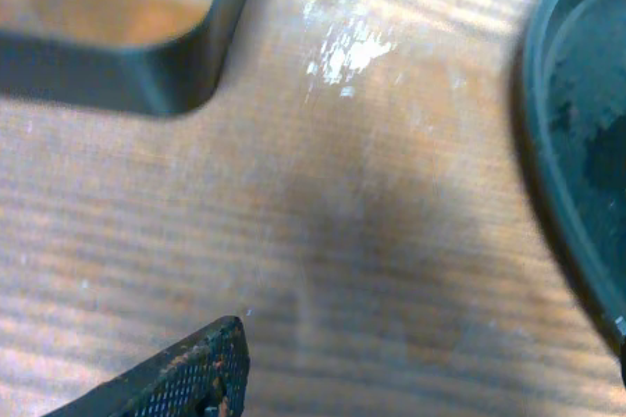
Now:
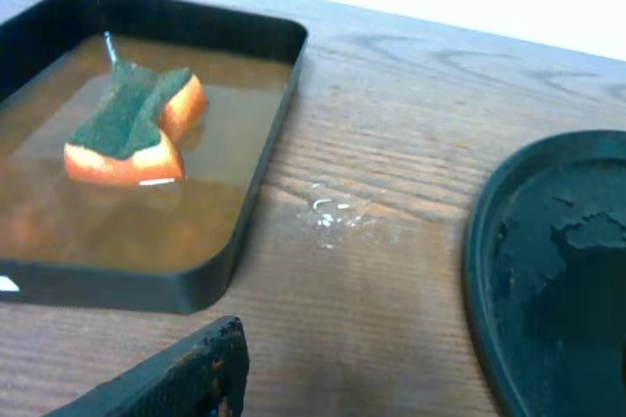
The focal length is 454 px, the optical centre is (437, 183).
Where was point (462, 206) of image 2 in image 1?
[512, 19]
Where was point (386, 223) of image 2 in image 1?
[416, 31]
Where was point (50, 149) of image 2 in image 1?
out of view
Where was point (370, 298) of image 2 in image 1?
[398, 118]
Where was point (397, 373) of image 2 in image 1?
[431, 207]
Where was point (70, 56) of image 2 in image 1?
out of view
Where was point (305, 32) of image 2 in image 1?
out of view
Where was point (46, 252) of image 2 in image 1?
out of view
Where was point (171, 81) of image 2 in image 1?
out of view
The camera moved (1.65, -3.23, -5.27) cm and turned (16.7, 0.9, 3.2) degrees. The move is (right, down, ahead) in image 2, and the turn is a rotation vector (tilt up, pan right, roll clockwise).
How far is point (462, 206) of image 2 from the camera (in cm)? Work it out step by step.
Same point in image 1: (512, 19)
Lens distortion: small
Corrected for the turn = (512, 19) rotated by (-16.7, -0.9, -3.2) degrees = (495, 155)
Shift in y = 155 - 206 = -51 px
Pixels from centre = 155 - 183 = -28 px
Depth = (focal length * move down - pixels from centre * move ahead) / shift = (454 * (-3.23) - (-28) * (-5.27)) / (-51) = (-1466.42 - 147.56) / (-51) = -1613.98 / (-51) = 31.6 cm
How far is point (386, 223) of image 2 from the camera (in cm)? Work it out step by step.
Same point in image 1: (416, 31)
Lens distortion: small
Corrected for the turn = (416, 31) rotated by (-16.7, -0.9, -3.2) degrees = (406, 170)
Shift in y = 170 - 223 = -53 px
Pixels from centre = 170 - 183 = -13 px
Depth = (focal length * move down - pixels from centre * move ahead) / shift = (454 * (-3.23) - (-13) * (-5.27)) / (-53) = (-1466.42 - 68.51) / (-53) = -1534.93 / (-53) = 29.0 cm
